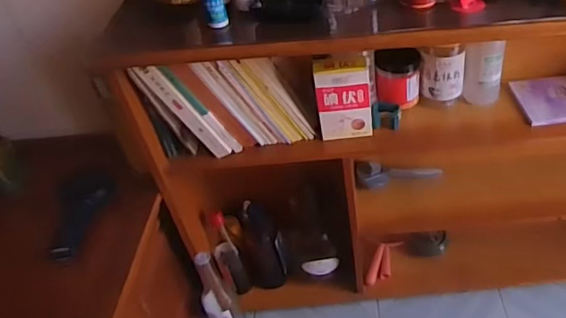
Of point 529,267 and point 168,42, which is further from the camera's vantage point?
point 529,267

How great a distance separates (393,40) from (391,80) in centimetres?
17.0

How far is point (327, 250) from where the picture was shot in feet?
3.820

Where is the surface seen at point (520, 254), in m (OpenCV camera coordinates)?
(0.590, 0.240, 1.149)

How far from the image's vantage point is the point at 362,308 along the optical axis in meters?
1.222

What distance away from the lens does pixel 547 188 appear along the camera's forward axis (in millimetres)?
1081

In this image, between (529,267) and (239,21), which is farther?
(529,267)

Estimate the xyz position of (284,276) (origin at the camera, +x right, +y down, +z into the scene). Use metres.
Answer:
(0.012, 0.283, 1.223)

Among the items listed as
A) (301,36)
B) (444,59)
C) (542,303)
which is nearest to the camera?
(301,36)

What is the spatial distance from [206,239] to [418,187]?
49.5 cm

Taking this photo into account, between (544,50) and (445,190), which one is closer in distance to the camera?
(544,50)

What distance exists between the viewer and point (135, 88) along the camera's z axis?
0.847 m

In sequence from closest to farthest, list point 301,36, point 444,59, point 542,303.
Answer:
point 301,36
point 444,59
point 542,303

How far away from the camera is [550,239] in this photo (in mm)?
1125

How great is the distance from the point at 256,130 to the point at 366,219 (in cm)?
40.5

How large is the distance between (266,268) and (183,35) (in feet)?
1.960

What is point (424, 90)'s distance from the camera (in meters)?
0.921

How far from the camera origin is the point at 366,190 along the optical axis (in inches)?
44.69

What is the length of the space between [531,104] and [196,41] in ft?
2.024

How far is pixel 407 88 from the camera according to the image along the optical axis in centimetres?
91.1

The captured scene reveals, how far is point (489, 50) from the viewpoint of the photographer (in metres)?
0.843

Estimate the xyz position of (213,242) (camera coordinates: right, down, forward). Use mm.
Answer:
(-150, 191, 1190)

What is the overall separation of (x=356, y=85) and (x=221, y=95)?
0.226m
